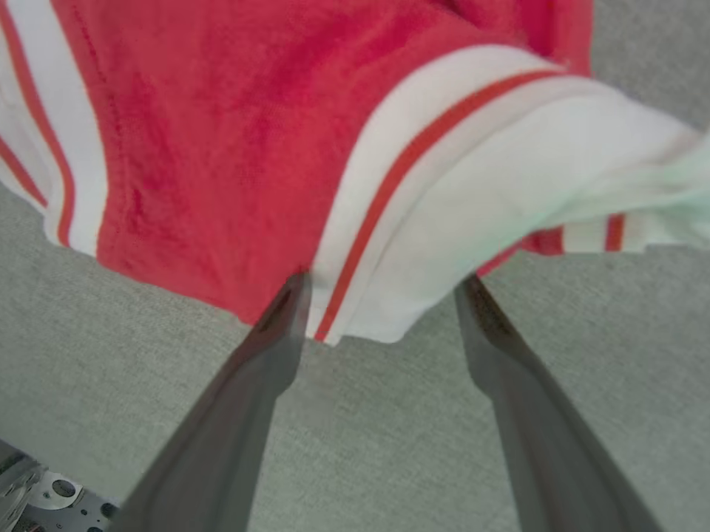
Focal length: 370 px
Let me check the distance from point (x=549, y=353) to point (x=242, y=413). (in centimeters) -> 10.9 cm
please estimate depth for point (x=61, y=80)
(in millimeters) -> 106 mm
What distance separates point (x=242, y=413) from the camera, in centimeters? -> 6.9 cm
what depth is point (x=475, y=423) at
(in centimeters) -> 13.4 cm
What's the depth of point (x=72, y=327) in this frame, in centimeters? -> 13.8 cm
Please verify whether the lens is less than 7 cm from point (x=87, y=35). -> no
